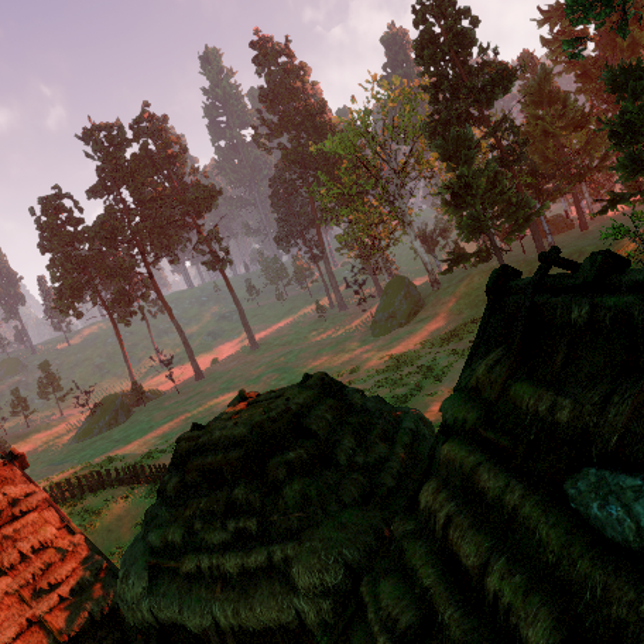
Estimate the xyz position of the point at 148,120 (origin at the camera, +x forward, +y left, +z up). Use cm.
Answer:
(6069, 2369, 2742)

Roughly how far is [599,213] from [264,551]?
98.7 feet

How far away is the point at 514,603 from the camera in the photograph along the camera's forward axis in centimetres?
430

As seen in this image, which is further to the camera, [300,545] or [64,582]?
[64,582]

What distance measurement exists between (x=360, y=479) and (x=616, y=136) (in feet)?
89.9

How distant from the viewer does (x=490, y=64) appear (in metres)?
34.4

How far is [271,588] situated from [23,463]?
40.1ft

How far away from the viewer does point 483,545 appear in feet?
16.5

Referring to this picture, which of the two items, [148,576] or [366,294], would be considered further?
[366,294]

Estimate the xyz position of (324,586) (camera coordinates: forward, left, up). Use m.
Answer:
(7.94, -0.02, -4.67)

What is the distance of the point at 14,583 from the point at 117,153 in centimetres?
5713

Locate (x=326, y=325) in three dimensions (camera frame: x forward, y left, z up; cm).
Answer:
(6786, -57, -51)

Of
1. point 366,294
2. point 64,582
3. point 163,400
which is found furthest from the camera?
point 366,294

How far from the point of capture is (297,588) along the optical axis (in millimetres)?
8069

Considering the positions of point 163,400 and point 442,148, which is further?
point 163,400

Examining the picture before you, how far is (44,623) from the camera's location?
38.8ft

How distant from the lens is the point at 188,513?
10096 mm

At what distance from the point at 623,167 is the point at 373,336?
2752 centimetres

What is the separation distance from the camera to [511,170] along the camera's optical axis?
38082 mm

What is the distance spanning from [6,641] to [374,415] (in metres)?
11.2

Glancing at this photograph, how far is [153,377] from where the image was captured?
72270 millimetres

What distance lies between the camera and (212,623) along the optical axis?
29.0 ft

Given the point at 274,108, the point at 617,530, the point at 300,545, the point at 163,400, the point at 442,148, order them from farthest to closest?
the point at 274,108
the point at 163,400
the point at 442,148
the point at 300,545
the point at 617,530
